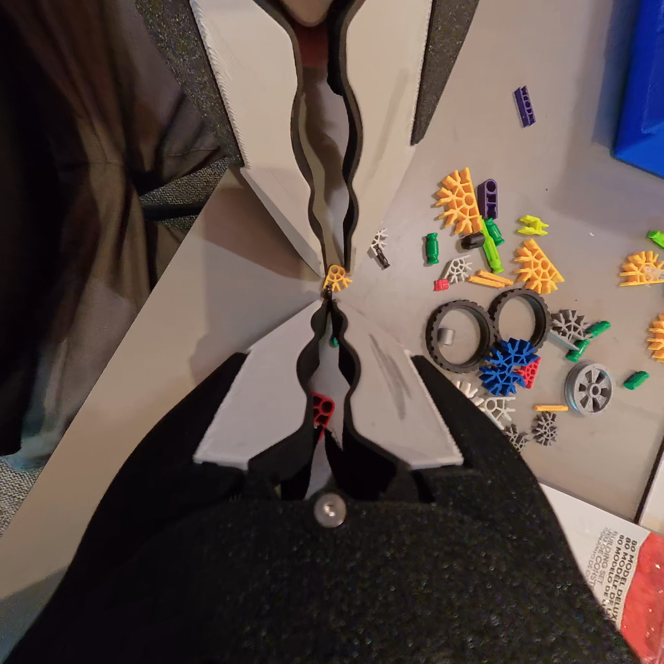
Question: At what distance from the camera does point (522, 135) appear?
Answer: 181 mm

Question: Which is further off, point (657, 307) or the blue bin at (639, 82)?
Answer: point (657, 307)

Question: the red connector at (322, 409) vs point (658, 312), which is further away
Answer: point (658, 312)

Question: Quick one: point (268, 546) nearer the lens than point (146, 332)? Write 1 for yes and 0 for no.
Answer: 1

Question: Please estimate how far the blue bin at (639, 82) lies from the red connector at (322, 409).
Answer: 287 mm

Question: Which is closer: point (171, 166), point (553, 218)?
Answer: point (553, 218)

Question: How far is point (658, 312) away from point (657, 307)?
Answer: 5 mm

